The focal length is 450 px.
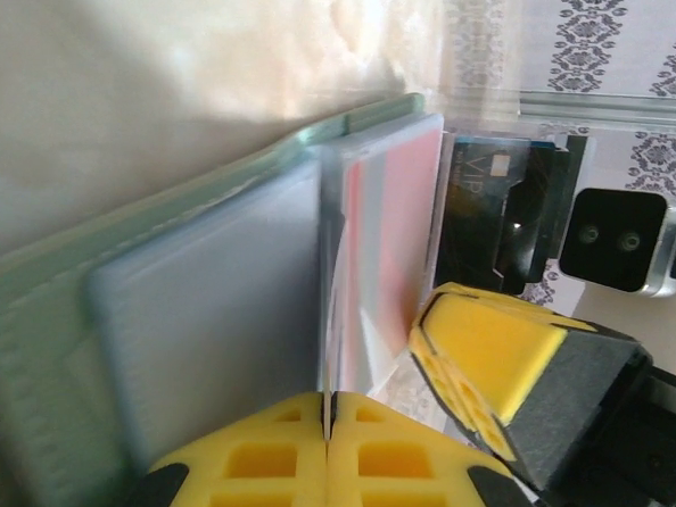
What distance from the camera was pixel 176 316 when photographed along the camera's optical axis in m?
0.064

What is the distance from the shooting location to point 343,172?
0.332 feet

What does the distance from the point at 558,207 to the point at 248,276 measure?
25.2 cm

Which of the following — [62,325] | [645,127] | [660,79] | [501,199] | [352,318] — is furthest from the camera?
[645,127]

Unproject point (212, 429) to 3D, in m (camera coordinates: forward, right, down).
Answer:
(0.077, -0.022, 0.031)

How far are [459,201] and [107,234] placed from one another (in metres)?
0.215

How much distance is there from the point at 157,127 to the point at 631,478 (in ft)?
0.591

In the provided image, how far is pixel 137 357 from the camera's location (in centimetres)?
6.0

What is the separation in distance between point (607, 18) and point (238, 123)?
2.012 feet

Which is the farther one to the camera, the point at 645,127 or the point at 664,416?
the point at 645,127

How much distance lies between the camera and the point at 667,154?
26.27 inches

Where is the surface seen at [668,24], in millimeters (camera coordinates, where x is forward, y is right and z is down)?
(520, 378, -262)

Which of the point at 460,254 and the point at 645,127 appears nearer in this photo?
the point at 460,254

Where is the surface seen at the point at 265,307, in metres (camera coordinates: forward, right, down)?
(0.084, -0.014, 0.010)

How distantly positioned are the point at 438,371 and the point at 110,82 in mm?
141

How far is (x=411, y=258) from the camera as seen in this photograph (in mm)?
153

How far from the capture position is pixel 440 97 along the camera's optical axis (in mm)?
229

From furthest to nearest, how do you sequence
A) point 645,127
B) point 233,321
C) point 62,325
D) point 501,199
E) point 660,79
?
point 645,127, point 660,79, point 501,199, point 233,321, point 62,325

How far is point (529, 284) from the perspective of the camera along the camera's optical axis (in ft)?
0.884

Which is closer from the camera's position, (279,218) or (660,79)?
(279,218)

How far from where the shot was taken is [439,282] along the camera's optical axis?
26.2 centimetres

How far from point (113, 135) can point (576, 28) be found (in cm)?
65.4

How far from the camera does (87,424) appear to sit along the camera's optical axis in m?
0.057
